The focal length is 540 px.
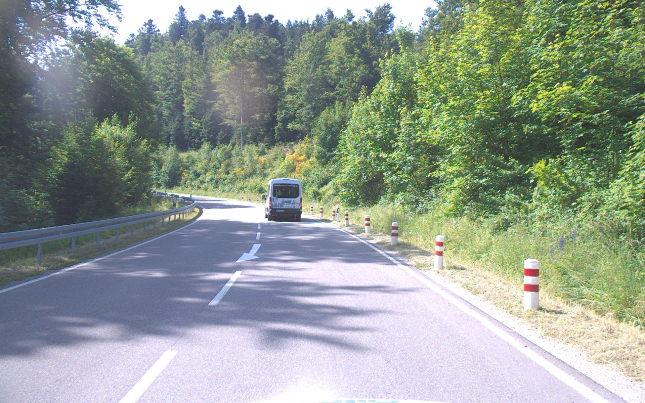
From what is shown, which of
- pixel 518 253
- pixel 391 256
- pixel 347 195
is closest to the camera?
pixel 518 253

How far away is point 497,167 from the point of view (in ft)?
60.6

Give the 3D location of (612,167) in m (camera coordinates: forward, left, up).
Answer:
(13.43, -7.06, 0.73)

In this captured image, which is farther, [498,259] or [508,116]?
[508,116]

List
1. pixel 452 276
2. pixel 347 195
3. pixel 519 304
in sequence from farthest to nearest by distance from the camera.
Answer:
1. pixel 347 195
2. pixel 452 276
3. pixel 519 304

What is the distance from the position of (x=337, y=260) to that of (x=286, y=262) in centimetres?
142

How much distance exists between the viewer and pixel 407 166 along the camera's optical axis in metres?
26.1

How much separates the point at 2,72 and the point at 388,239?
26.7m

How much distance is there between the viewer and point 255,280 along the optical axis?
10128 millimetres

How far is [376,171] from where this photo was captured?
1261 inches

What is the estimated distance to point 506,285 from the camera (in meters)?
9.40

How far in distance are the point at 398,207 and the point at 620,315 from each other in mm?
21943

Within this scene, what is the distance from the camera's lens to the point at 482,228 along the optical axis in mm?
16195

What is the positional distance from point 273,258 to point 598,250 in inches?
291

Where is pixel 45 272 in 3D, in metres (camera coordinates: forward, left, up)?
(11.34, 5.90, -1.48)

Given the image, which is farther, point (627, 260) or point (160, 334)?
point (627, 260)

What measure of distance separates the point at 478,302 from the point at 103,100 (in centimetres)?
5761

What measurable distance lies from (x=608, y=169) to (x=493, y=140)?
571 cm

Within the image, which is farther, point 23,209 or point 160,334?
point 23,209

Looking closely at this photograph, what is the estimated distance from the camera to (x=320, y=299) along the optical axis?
8390mm

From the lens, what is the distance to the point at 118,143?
127ft

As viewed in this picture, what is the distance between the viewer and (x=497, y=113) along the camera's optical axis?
763 inches

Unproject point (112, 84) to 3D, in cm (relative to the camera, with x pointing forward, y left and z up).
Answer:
(6120, 2434, 1219)
